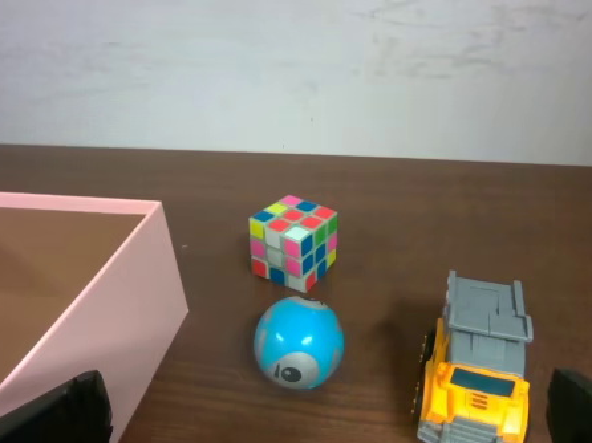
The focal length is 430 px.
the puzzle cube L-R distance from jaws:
1.9 centimeters to the left.
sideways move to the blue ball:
1.2 centimeters to the left.
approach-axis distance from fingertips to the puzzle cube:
25.6 centimeters.
